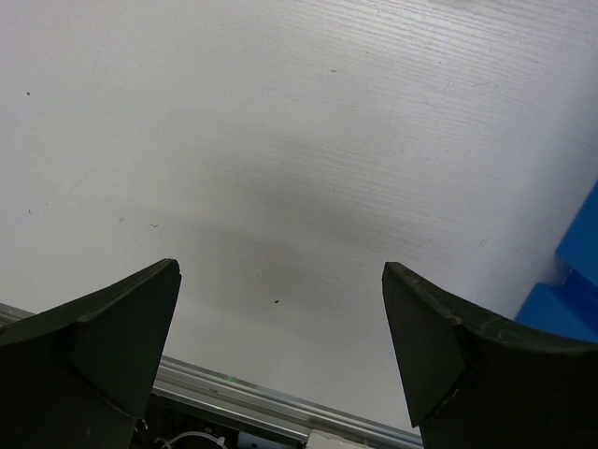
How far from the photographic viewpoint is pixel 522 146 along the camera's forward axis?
0.257 m

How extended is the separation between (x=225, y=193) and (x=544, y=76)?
241 mm

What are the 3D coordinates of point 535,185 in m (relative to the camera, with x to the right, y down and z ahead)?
(0.177, -0.031, 0.264)

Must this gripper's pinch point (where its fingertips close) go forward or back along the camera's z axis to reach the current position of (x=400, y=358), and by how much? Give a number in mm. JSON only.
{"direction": "back", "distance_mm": 24}

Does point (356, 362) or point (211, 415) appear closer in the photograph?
point (356, 362)

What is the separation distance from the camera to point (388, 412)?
350mm

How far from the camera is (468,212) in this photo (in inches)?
10.93

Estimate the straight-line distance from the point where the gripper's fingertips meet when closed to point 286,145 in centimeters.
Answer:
15.5

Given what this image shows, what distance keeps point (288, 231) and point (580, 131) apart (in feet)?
0.720

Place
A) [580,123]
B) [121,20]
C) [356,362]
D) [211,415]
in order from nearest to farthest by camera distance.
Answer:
[580,123] < [121,20] < [356,362] < [211,415]

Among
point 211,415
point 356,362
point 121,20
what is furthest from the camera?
point 211,415

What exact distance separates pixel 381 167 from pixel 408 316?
18.0cm

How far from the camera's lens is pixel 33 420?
0.229 feet

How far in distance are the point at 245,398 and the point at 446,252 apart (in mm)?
244

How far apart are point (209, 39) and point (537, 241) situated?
0.944 feet

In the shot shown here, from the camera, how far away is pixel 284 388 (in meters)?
0.360

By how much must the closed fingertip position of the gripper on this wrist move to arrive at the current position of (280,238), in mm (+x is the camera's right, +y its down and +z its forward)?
(-4, -8, 158)

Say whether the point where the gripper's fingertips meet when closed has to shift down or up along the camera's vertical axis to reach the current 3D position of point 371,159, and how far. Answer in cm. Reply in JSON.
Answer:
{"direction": "up", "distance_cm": 6.8}

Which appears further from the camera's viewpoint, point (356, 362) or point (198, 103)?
point (356, 362)

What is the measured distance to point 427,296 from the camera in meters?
0.103

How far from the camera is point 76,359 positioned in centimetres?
8.1

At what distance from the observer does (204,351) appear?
359 mm

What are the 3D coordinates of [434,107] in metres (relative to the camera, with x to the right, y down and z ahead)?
(0.101, -0.085, 0.257)

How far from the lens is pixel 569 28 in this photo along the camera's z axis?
0.231m

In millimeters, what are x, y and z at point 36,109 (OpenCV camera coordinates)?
(-213, -99, 303)

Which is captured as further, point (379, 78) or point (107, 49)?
point (107, 49)

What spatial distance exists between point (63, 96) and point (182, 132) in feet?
0.343
